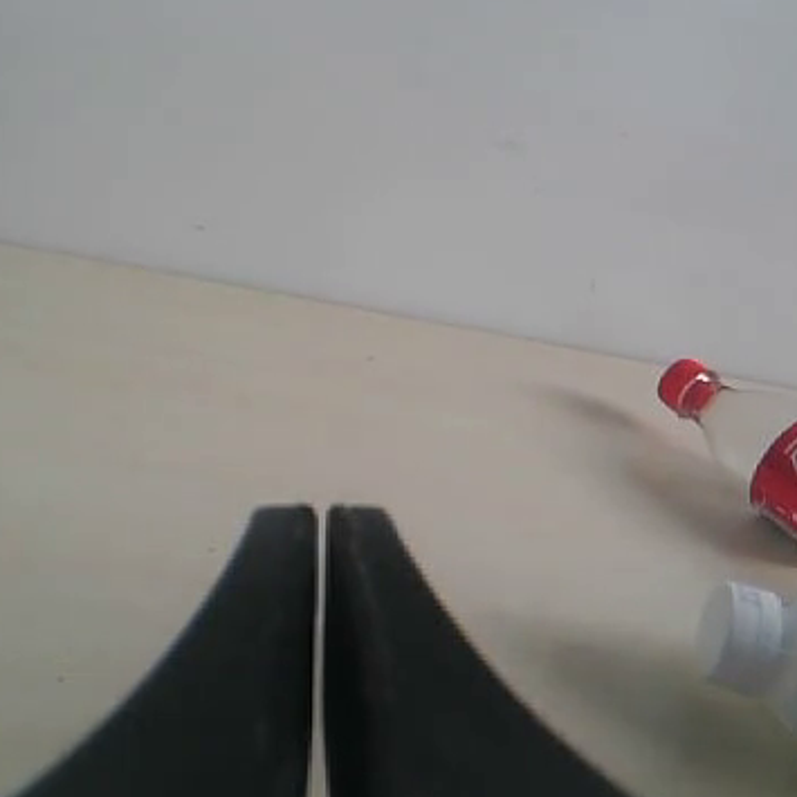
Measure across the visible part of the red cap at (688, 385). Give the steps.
Physical size: about 3.1 cm
Opposite edges: (668, 408), (706, 366)
Size in the image = sqrt((706 - 668)^2 + (408 - 366)^2) = 57 px
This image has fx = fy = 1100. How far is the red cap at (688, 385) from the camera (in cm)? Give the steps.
Depth = focal length * physical size / size in the image = 1100 * 3.1 / 57 = 59.8 cm
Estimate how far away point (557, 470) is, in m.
0.577
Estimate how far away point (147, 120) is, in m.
0.648
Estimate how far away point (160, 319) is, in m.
0.640
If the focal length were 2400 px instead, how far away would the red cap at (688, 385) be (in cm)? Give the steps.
Depth = focal length * physical size / size in the image = 2400 * 3.1 / 57 = 130.5 cm
